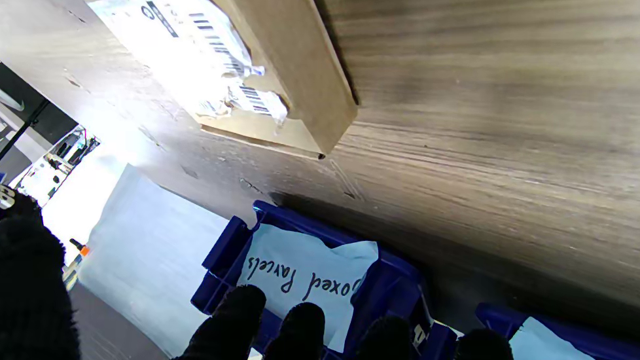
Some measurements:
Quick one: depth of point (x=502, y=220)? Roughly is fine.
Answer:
212 mm
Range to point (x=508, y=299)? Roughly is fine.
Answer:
305 mm
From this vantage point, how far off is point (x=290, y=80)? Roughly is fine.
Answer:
141 mm
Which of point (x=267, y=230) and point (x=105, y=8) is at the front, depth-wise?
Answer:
Point (x=105, y=8)
